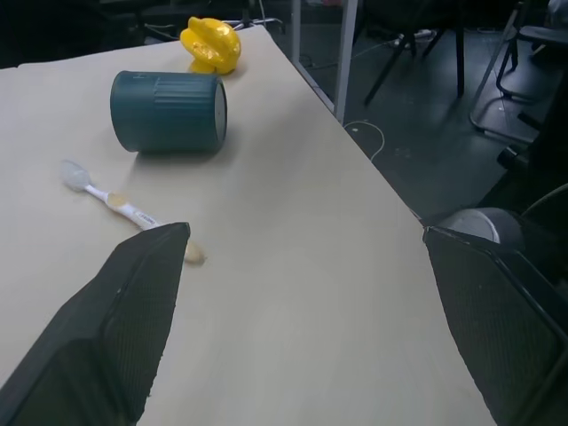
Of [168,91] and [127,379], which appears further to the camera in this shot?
[168,91]

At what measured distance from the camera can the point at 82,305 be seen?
0.201 ft

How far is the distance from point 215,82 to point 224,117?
0.05m

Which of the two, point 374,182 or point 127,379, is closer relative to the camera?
point 127,379

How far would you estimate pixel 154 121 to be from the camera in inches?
13.58

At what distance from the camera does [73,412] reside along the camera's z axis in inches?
2.26

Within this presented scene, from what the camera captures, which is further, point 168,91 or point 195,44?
point 195,44

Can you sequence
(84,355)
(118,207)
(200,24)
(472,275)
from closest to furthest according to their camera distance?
(84,355), (472,275), (118,207), (200,24)

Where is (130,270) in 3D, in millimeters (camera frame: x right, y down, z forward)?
(-30, 11, 68)

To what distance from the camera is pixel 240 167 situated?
0.37m

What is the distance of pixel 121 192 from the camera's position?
1.151 ft

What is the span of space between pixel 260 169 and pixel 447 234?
294mm

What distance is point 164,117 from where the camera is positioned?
1.125ft

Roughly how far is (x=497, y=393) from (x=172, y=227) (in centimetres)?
8.3

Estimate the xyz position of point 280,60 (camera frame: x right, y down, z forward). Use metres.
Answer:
(-0.006, -0.256, 0.578)

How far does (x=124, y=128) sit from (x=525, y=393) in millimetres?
370

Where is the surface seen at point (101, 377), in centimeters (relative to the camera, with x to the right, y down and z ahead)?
(-3.2, 2.8, 6.0)

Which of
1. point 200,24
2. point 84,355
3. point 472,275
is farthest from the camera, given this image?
point 200,24

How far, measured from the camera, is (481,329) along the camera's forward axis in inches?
2.96

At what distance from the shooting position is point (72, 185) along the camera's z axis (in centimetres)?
35.4

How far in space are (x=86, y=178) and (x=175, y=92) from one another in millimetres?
130

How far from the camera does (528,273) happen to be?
0.223ft

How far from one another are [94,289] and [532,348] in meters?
0.08
